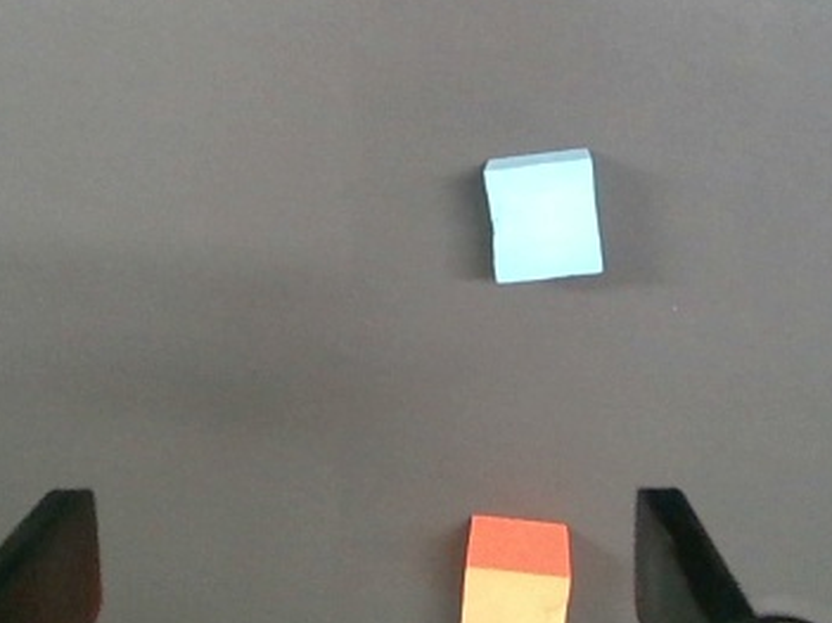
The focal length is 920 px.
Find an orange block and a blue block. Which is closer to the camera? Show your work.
Orange block: pixel (515, 595), depth ~ 53.3 cm
Blue block: pixel (541, 200), depth ~ 48.1 cm
Depths: 48.1 < 53.3
Answer: blue block
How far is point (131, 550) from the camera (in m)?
0.622
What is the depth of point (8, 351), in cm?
61.1
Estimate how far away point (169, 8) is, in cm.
56.2
